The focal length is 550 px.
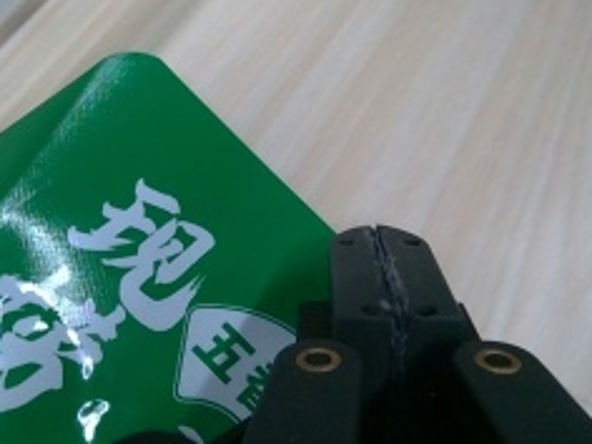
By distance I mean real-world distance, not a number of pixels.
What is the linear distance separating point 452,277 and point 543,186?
0.035 metres

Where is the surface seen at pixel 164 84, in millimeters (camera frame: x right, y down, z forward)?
(-31, -32, 130)

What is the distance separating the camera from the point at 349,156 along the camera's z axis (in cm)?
12.8

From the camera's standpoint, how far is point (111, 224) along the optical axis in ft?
0.318

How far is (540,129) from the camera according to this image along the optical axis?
0.136m

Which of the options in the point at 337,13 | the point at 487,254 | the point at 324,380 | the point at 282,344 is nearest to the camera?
the point at 324,380

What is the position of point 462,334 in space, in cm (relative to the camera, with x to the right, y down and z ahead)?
(2.3, 1.6, 7.4)

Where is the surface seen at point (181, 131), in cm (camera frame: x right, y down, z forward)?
(-2.3, -1.9, 11.5)

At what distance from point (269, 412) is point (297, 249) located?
0.043m

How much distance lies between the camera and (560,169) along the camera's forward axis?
0.132 m

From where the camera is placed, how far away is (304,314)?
0.288ft

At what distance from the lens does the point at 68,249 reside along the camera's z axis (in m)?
0.094

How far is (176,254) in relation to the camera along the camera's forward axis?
9.7cm

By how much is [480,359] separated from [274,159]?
0.072 meters

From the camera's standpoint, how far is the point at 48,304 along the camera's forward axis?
9.0 centimetres

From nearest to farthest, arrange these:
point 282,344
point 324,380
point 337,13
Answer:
1. point 324,380
2. point 282,344
3. point 337,13

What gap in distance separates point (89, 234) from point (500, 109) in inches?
4.03

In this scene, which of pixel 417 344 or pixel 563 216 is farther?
pixel 563 216

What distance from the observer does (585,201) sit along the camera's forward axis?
0.423 ft

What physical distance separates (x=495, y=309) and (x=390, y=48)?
7.2 cm

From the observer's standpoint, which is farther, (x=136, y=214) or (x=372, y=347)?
(x=136, y=214)

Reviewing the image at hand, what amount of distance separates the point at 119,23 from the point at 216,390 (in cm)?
9.5

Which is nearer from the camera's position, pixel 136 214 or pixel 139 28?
pixel 136 214
